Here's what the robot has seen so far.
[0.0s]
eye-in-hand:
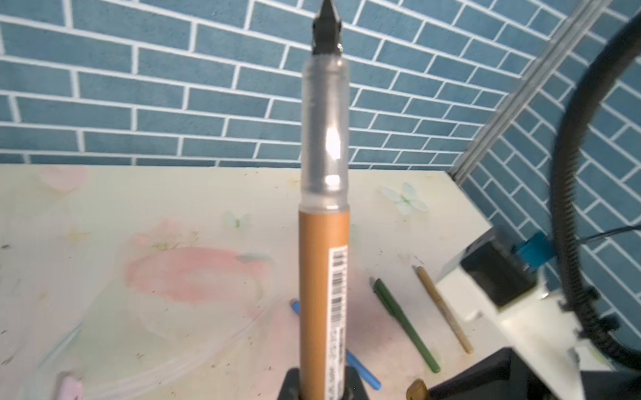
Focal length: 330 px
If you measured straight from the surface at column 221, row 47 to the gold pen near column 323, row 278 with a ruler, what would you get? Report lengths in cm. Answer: The Euclidean distance from the surface at column 221, row 47 to the gold pen near column 323, row 278 measures 42.6 cm.
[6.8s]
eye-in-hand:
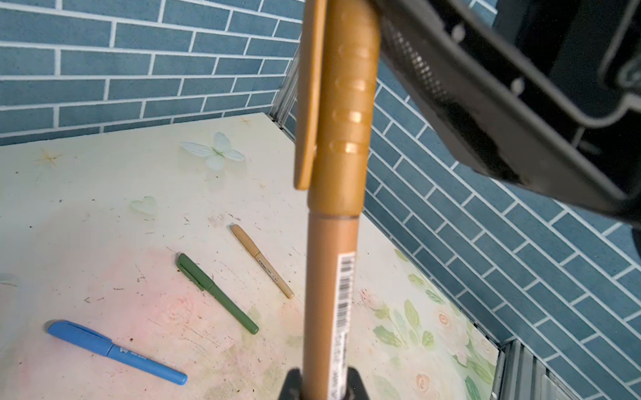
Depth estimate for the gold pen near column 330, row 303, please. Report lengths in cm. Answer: The estimated depth of the gold pen near column 330, row 303 from the camera is 7.2 cm.
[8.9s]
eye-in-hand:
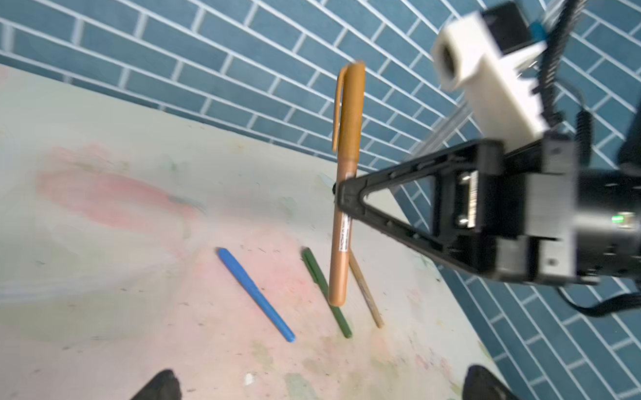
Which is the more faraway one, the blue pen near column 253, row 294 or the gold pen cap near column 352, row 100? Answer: Comparing the blue pen near column 253, row 294 with the gold pen cap near column 352, row 100, the object at greater depth is the blue pen.
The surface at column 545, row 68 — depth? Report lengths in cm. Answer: Seen from the camera, the surface at column 545, row 68 lies at a depth of 15.4 cm.
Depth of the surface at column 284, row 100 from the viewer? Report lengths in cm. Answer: The surface at column 284, row 100 lies at roughly 61.4 cm from the camera.
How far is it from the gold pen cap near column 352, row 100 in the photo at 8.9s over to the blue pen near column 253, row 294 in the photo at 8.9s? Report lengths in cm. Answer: The distance separating the gold pen cap near column 352, row 100 in the photo at 8.9s and the blue pen near column 253, row 294 in the photo at 8.9s is roughly 29.9 cm.
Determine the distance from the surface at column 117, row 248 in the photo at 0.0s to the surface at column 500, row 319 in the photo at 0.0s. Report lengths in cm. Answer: The vector from the surface at column 117, row 248 in the photo at 0.0s to the surface at column 500, row 319 in the photo at 0.0s has a length of 40.5 cm.
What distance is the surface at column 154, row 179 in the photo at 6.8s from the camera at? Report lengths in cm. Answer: From the lens, the surface at column 154, row 179 in the photo at 6.8s is about 50.4 cm away.
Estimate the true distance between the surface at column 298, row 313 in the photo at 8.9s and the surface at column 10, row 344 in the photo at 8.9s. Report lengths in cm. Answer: Taking depth into account, the surface at column 298, row 313 in the photo at 8.9s and the surface at column 10, row 344 in the photo at 8.9s are 28.6 cm apart.
